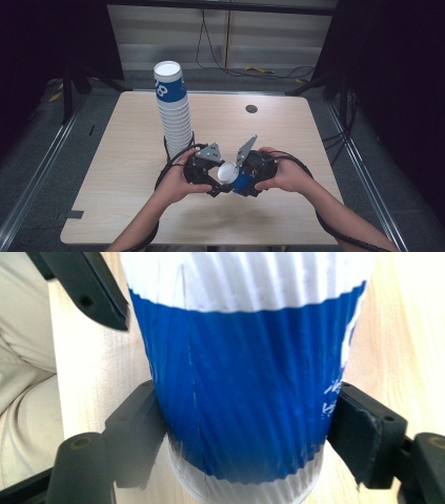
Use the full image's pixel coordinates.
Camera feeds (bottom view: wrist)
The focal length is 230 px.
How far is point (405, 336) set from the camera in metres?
0.184

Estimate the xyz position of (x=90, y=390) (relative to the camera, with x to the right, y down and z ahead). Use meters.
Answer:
(-0.106, 0.010, 0.183)

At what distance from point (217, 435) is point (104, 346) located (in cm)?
16.1

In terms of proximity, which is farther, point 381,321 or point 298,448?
point 381,321

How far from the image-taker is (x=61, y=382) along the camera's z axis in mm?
184

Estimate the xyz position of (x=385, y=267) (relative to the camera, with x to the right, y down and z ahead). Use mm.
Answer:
(137, -92, 189)

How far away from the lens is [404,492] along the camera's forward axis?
64mm

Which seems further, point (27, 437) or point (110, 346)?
point (27, 437)

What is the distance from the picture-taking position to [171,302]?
0.158ft

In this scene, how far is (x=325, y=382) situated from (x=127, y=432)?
0.055 metres

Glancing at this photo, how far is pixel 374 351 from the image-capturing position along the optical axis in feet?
0.600

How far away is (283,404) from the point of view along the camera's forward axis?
0.058 metres

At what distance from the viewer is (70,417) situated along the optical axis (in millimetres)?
182

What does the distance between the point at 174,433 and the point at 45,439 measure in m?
0.262

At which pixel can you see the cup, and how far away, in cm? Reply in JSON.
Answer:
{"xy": [246, 382], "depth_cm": 5.4}

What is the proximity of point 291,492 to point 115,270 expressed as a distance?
207 millimetres

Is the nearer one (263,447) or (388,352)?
(263,447)

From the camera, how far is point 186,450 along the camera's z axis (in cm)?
7.2
